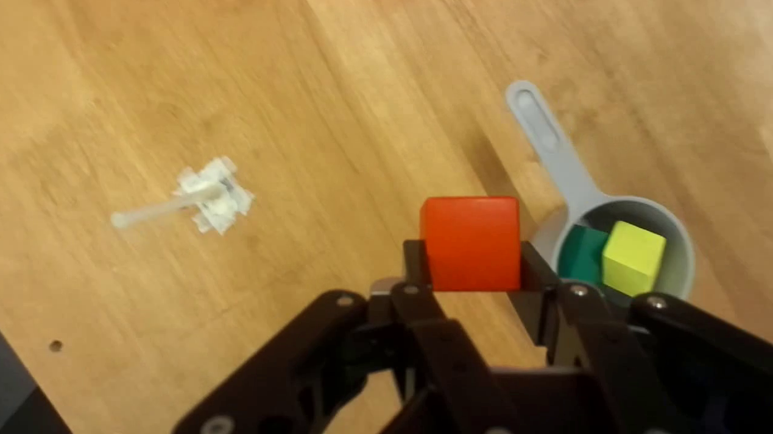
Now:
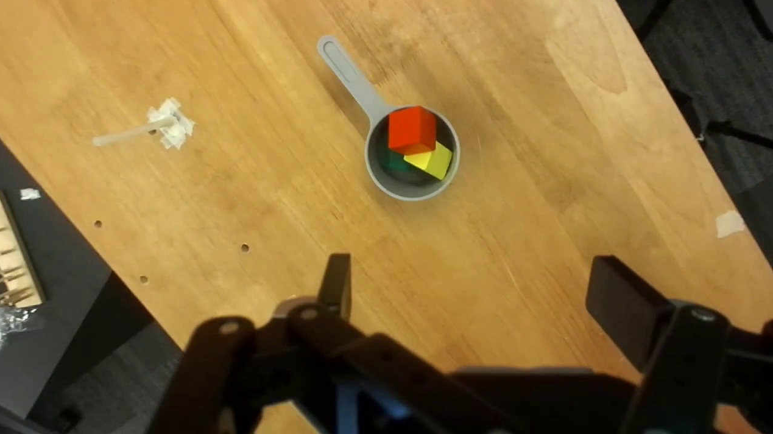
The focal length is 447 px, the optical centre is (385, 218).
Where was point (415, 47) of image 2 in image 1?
[593, 118]
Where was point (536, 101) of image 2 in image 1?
[745, 204]
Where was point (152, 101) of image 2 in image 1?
[191, 159]
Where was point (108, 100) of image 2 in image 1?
[117, 152]
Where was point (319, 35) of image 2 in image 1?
[462, 88]
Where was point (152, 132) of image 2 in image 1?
[185, 207]
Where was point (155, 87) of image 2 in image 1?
[200, 139]
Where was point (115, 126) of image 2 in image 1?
[121, 191]
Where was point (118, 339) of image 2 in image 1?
out of view
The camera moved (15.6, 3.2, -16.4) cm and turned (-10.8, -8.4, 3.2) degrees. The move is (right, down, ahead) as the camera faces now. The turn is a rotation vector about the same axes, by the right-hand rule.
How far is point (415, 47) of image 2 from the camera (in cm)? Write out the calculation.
In image 1: (593, 118)
Lens distortion: small
Without the rotation = (593, 118) rotated by (10.8, 8.4, -3.2) degrees = (688, -5)
Disparity in x = 688 - 415 = 273 px
Pixels from centre = 688 - 385 = 303 px
Depth = (focal length × move right - pixels from centre × move ahead) / disparity = (447 × 15.6 - 303 × (-16.4)) / 273 = (6973.2 - (-4969.2)) / 273 = 11942.4 / 273 = 43.7 cm
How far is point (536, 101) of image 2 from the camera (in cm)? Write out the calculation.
In image 1: (745, 204)
Lens distortion: small
Without the rotation = (745, 204) rotated by (10.8, 8.4, -3.2) degrees = (879, 83)
Disparity in x = 879 - 536 = 343 px
Pixels from centre = 879 - 385 = 494 px
Depth = (focal length × move right - pixels from centre × move ahead) / disparity = (447 × 15.6 - 494 × (-16.4)) / 343 = (6973.2 - (-8101.6)) / 343 = 15074.8 / 343 = 43.9 cm
